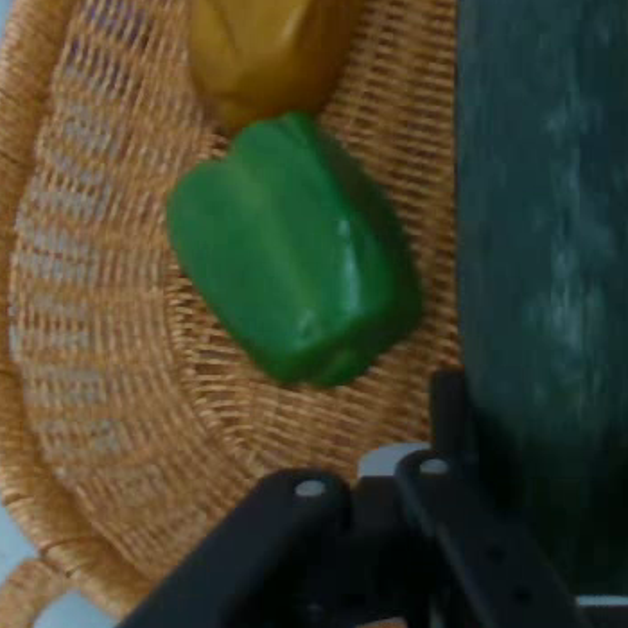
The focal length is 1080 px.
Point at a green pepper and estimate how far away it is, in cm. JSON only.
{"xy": [289, 243], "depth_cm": 33.2}
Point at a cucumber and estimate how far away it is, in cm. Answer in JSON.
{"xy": [555, 119], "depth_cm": 16.1}
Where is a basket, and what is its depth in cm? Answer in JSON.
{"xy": [121, 424], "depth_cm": 40.1}
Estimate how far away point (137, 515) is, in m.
0.380
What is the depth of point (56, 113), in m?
0.398
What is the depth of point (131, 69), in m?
0.415
